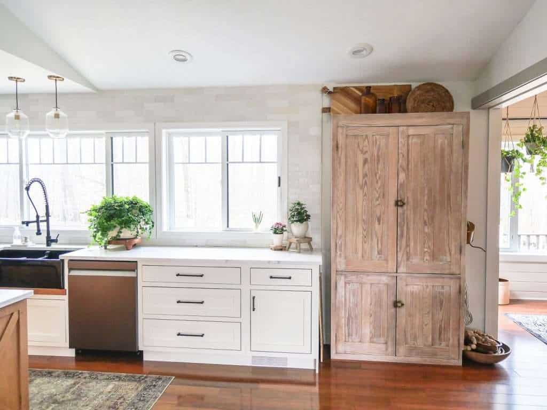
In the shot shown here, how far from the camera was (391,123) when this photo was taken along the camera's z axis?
2.87 meters

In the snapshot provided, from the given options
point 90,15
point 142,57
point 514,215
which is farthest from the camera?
point 514,215

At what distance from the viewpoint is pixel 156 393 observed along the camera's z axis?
8.33ft

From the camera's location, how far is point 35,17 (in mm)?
2645

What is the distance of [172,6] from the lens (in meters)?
2.48

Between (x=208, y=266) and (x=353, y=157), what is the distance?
1446 mm

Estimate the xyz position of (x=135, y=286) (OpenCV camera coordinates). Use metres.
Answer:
(-1.12, 0.66, 2.98)

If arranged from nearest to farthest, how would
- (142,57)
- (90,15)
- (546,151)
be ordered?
1. (90,15)
2. (142,57)
3. (546,151)

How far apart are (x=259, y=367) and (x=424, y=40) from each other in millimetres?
2818

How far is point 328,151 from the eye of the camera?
3.36 m

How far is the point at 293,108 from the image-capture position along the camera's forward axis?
3.40 metres

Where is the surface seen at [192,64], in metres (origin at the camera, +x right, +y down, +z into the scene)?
(-0.69, -1.20, 3.13)

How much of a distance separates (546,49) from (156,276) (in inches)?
122

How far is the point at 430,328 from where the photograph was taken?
2906 millimetres

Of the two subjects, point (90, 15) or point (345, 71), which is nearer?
point (90, 15)

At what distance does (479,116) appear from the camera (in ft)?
10.5

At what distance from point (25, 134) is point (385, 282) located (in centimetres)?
300

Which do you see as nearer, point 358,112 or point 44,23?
point 44,23

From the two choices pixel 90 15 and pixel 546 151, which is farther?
pixel 546 151

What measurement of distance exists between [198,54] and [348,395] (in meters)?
2.82

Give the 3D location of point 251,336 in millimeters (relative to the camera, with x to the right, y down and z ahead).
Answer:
(-171, 1041, 2898)

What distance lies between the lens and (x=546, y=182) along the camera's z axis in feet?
14.3

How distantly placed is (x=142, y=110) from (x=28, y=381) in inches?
96.9
